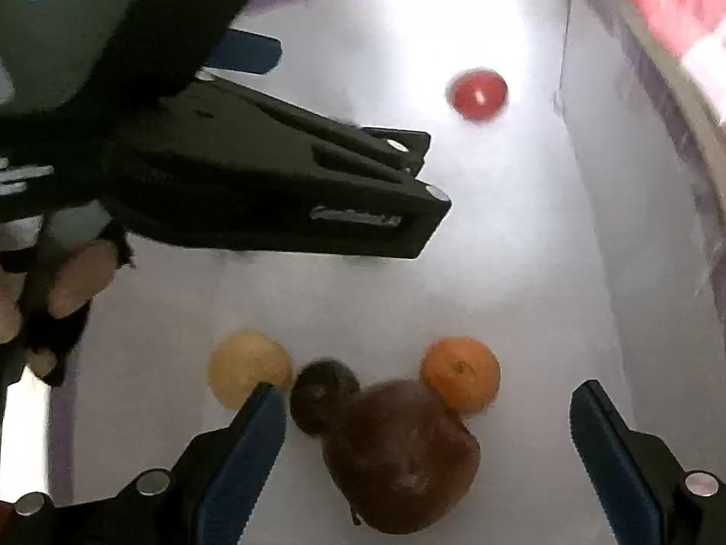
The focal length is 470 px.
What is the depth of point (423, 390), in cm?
20.2
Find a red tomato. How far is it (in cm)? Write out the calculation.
Position in the image: (477, 94)
Opposite edges: (459, 74), (499, 114)
Size in pixels = √((499 - 459)² + (114 - 74)²) = 57 px
True size ≈ 4.0 cm
Depth = focal length × true size / size in pixels = 470 × 4.0 / 57 = 33.0 cm
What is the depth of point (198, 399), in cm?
23.9
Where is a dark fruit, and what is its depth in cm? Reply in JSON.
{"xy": [321, 390], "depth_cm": 22.3}
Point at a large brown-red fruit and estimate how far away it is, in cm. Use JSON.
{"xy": [404, 462], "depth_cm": 17.9}
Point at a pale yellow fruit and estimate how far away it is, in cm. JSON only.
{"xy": [248, 367], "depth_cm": 22.0}
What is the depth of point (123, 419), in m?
0.179
